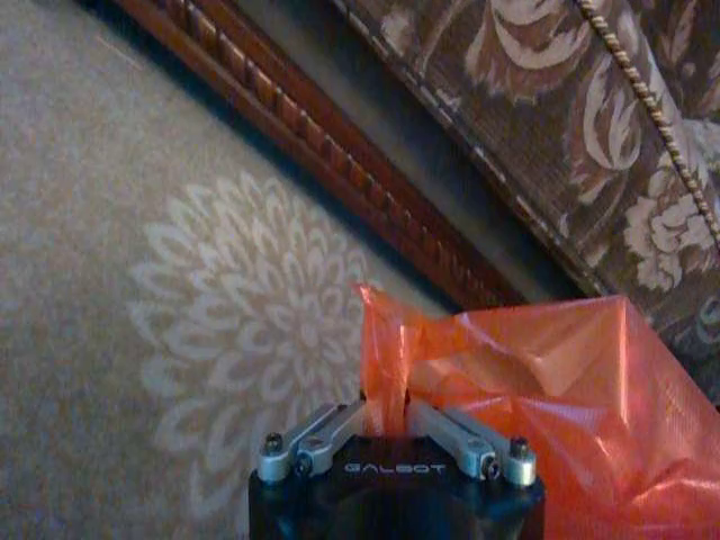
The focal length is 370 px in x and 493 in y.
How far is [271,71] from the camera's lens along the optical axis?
47.6cm

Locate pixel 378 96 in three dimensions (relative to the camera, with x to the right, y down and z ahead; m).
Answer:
(0.019, -0.186, 0.509)

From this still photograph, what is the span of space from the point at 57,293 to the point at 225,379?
0.531ft

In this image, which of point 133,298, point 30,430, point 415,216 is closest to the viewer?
point 30,430

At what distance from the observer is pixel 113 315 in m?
0.349

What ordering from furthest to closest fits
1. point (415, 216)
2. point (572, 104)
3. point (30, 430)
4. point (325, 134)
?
point (415, 216) > point (325, 134) > point (572, 104) > point (30, 430)

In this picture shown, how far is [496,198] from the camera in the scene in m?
0.601

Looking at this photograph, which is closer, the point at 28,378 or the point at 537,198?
the point at 28,378

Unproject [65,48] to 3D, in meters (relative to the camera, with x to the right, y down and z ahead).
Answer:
(-0.362, -0.204, 0.439)

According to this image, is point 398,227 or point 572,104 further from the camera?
point 398,227

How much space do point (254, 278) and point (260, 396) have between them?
12.5cm

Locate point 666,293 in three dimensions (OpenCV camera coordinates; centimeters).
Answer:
(50.2, 2.4, 60.4)

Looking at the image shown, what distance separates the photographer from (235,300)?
453 millimetres

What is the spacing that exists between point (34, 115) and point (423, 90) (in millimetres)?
417

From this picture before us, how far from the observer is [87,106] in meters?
0.426

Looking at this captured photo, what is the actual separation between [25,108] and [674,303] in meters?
0.927

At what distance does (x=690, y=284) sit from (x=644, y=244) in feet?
0.464

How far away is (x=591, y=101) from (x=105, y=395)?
569mm

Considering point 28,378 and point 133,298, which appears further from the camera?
point 133,298

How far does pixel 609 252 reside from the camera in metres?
0.546

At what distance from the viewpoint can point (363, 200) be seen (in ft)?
1.903

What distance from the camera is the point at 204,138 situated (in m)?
0.531

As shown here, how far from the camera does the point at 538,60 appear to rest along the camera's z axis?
1.352 feet
